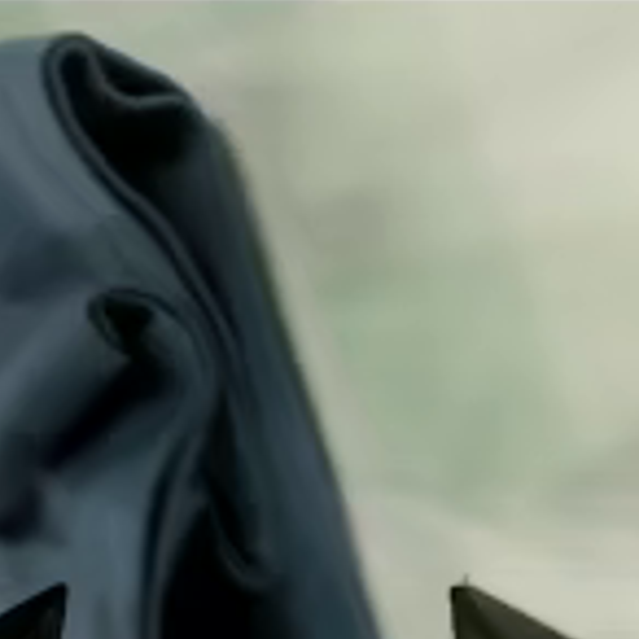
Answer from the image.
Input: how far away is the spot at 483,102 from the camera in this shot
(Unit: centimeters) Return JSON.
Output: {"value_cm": 14.8}
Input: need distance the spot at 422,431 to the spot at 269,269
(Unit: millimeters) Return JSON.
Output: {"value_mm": 41}
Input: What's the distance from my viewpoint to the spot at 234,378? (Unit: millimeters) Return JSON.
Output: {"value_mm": 196}
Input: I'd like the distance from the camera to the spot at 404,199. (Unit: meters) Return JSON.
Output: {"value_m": 0.163}
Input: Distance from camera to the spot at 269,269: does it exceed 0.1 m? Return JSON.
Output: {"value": true}
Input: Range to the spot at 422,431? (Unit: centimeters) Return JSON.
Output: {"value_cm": 18.0}
